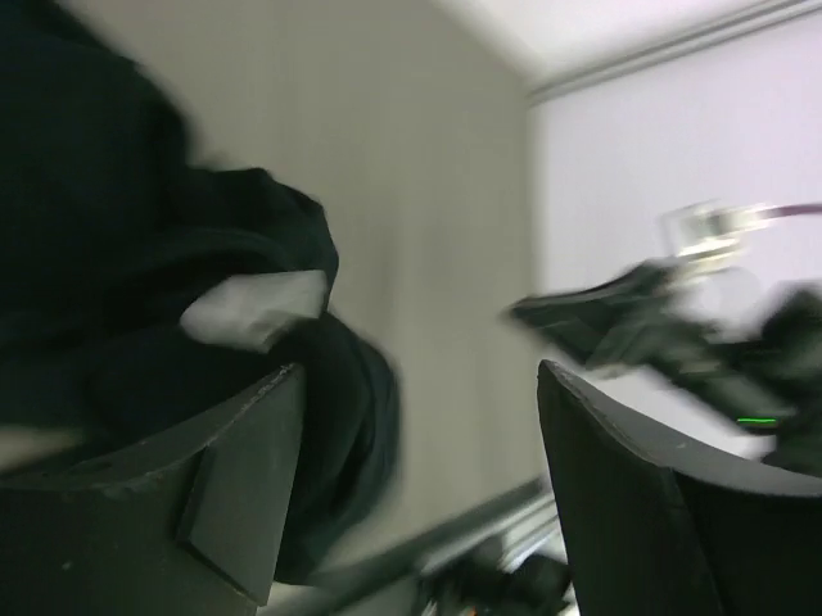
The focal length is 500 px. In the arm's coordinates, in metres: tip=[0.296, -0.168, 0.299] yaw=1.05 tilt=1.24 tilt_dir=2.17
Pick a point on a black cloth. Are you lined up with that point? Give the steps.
Black cloth: pixel (100, 315)
Where the gripper would land if lowered vertically: (143, 380)
Offset right in the image ≈ -0.013 m
Offset up in the image ≈ 0.037 m
Image right, in the arm's axes = (cos(yaw), sin(yaw)) = (cos(1.05), sin(1.05)) = (0.498, 0.867)
Image up, in the arm's axes = (-sin(yaw), cos(yaw)) = (-0.867, 0.498)
Move = offset right × image right + offset up × image up = -0.013 × (0.498, 0.867) + 0.037 × (-0.867, 0.498) = (-0.039, 0.007) m
Target = tip + move = (0.296, -0.168) + (-0.039, 0.007) = (0.257, -0.161) m
Distance to move = √((-0.039)² + 0.007²) = 0.040 m
Lined up (within 0.02 m)? 0.040 ≥ 0.02, so no
